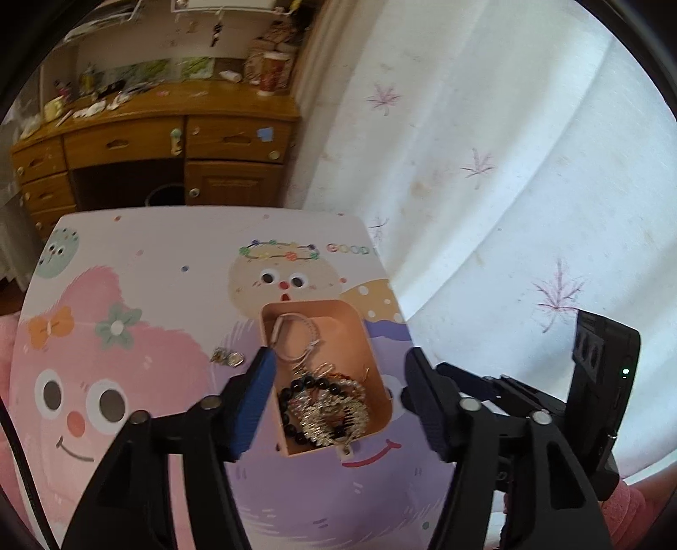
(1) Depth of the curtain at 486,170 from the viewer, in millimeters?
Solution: 296 mm, roughly.
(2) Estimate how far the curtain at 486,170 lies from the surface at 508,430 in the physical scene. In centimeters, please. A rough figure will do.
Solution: Roughly 35 cm in a straight line.
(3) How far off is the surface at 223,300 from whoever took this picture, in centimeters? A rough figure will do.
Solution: The surface at 223,300 sits about 33 cm away.
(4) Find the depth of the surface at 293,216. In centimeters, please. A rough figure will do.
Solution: Around 47 cm.
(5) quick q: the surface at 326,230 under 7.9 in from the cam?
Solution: No
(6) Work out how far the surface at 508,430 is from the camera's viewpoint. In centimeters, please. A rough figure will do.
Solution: 6 cm or so.
